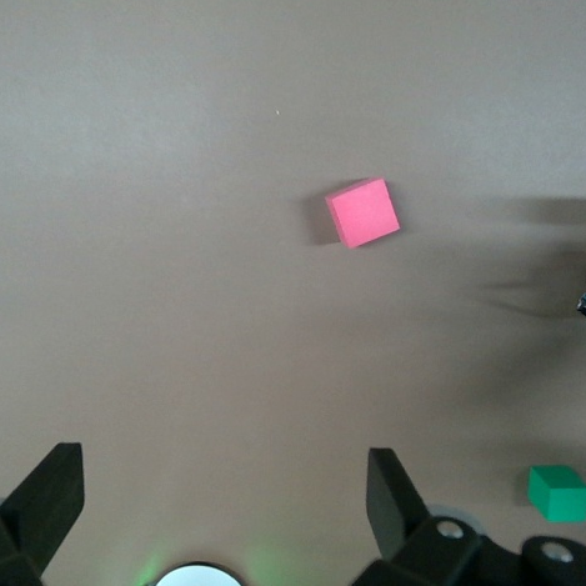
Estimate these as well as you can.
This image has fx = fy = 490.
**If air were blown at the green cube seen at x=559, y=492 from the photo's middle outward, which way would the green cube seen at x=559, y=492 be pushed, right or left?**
right

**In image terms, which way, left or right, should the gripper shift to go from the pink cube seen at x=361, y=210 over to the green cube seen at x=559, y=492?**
right

